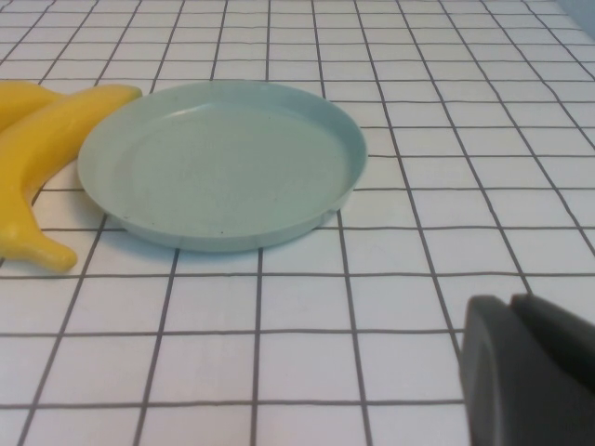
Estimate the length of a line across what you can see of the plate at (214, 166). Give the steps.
Actual span ≈ 18.4 cm
Edge pixels: (78, 166), (364, 166)
Span in the image = 364 - 78 = 286 px
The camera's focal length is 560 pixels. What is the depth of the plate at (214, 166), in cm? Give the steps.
Depth = focal length × actual span / span in the image = 560 × 18.4 / 286 = 36.0 cm
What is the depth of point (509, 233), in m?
0.346
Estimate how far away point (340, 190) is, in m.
0.369
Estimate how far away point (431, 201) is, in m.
0.371
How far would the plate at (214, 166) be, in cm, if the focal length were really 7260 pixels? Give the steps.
Depth = focal length × actual span / span in the image = 7260 × 18.4 / 286 = 467.1 cm
